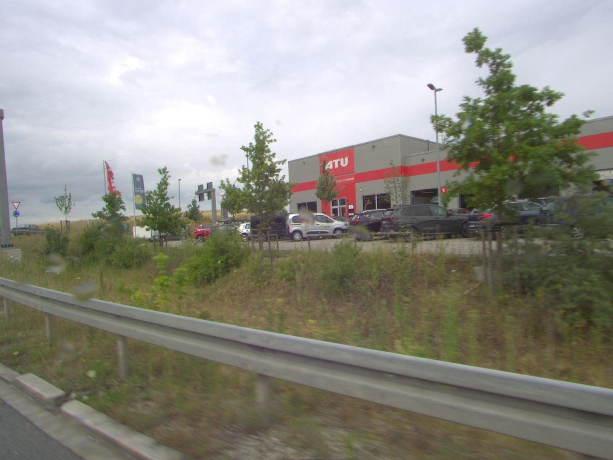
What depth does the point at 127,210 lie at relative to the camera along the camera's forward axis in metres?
31.6

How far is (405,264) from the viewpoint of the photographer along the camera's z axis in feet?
32.4

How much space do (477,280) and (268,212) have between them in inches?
333

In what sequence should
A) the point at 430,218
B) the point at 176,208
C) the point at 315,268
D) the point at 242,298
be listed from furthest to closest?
1. the point at 176,208
2. the point at 430,218
3. the point at 242,298
4. the point at 315,268

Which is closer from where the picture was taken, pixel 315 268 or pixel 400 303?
pixel 400 303

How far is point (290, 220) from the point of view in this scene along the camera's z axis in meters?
25.0

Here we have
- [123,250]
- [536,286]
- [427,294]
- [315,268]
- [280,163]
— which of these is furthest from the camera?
[123,250]

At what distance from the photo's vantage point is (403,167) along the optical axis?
3829 cm

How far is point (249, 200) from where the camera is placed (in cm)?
1504

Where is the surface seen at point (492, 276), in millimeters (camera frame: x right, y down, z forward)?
(4181, 1008, 8420)

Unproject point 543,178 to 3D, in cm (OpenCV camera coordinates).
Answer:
(464, -96, 735)

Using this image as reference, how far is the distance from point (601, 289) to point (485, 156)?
12.1ft

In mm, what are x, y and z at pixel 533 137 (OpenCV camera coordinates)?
(4677, -1823, 7749)

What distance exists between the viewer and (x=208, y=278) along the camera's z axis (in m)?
17.8

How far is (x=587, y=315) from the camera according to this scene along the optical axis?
7.29 m

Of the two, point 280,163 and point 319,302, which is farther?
point 280,163

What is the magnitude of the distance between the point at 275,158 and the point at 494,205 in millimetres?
8739

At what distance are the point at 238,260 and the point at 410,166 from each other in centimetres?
2631

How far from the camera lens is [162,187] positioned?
23415 millimetres

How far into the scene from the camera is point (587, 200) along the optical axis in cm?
830

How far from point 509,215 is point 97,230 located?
3418cm

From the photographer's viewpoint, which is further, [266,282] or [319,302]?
[266,282]

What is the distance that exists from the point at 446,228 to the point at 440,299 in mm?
10305
